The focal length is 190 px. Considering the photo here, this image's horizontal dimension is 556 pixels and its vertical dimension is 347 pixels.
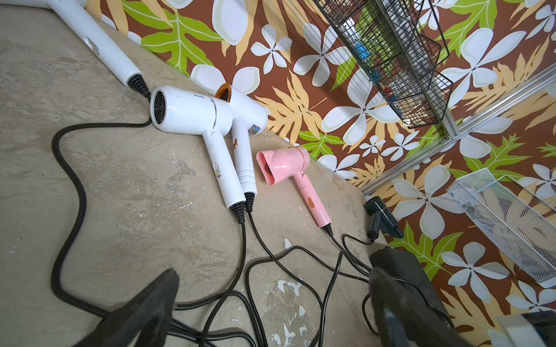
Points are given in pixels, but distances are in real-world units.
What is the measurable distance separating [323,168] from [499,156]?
1.862 ft

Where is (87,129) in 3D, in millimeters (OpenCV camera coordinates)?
(-233, -47, 239)

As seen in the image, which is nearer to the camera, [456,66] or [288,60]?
[288,60]

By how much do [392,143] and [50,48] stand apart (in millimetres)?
911

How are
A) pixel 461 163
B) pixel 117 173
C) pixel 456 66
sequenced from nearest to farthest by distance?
pixel 117 173 < pixel 456 66 < pixel 461 163

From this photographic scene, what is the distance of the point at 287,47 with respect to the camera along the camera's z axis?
18.68 inches

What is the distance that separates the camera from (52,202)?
18.4 cm

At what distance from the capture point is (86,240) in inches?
7.28

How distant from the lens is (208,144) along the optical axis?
1.071ft

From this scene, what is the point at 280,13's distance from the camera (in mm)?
426

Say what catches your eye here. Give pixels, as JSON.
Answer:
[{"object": "tangled cords", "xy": [240, 270]}]

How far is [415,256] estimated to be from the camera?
0.646 m

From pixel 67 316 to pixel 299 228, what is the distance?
0.340 metres

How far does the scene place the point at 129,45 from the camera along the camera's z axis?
0.378 metres

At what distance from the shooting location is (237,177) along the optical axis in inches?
12.65

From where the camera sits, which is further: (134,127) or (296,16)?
(296,16)

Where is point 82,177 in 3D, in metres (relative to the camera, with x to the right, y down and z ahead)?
(-0.210, 0.007, 0.210)

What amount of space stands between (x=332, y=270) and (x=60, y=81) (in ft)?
1.725
